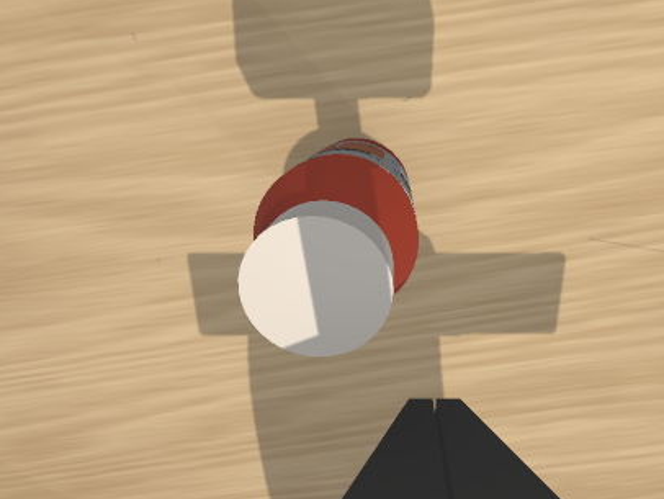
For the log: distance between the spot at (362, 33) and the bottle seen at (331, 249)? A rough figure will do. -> 111 mm
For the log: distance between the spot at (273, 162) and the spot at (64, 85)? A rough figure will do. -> 83 mm
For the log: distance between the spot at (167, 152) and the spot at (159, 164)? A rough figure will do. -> 6 mm
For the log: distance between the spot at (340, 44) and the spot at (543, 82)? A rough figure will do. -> 80 mm
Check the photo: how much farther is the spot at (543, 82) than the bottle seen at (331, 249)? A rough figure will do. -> 69 mm
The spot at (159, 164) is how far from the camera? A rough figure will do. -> 184 mm
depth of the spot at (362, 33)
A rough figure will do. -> 154 mm
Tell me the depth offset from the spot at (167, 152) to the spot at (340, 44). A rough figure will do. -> -25 mm
